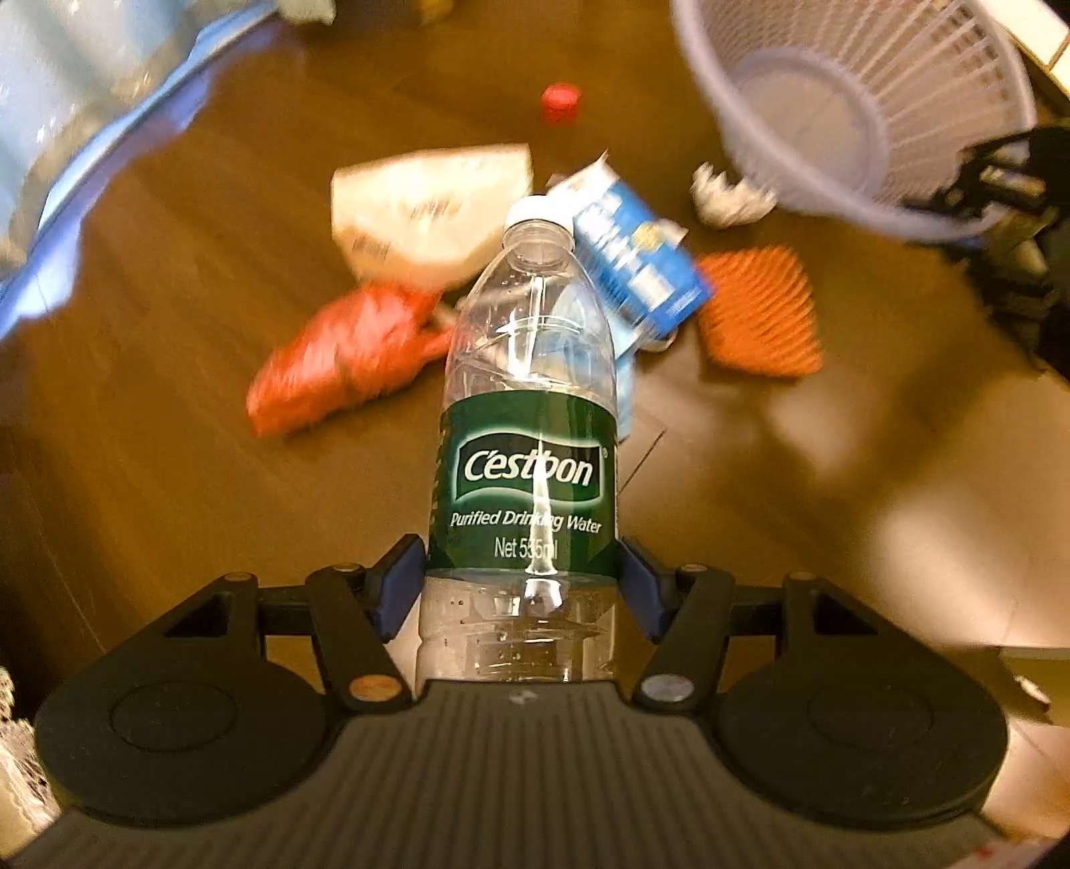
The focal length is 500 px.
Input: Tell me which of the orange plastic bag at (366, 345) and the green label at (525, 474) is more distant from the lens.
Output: the orange plastic bag
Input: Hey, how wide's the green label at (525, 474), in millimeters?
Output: 49 millimeters
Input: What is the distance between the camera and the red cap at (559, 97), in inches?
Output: 14.4 inches
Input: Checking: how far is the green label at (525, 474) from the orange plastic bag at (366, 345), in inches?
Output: 7.4 inches
